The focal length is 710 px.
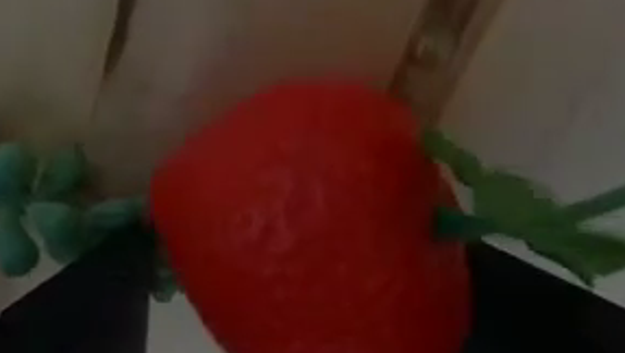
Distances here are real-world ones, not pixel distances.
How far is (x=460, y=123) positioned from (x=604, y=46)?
0.069ft

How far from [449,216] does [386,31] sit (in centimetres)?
2.7

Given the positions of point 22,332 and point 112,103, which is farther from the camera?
point 112,103

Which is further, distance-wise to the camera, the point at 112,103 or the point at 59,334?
the point at 112,103

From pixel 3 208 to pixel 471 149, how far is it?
0.226 ft

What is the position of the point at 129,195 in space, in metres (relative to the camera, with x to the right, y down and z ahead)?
(-0.028, 0.003, 0.105)

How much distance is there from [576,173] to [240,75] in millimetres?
52

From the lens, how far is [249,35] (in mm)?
94

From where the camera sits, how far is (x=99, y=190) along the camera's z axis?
0.105 m

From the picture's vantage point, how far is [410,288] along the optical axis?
0.085 m

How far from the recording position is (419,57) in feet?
0.320

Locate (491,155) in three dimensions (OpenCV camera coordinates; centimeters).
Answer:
(2.6, -0.3, 10.7)

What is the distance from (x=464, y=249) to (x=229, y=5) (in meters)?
0.044

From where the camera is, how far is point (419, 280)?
8.6 cm

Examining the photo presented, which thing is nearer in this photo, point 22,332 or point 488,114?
point 22,332

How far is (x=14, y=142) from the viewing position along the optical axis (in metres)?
0.099

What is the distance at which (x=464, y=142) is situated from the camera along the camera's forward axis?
0.105 m

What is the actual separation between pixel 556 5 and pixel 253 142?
4.4cm

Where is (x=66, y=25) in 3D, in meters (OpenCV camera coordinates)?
(-0.033, -0.020, 0.091)

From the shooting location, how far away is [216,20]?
93mm

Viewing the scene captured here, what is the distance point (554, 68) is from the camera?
0.100 m
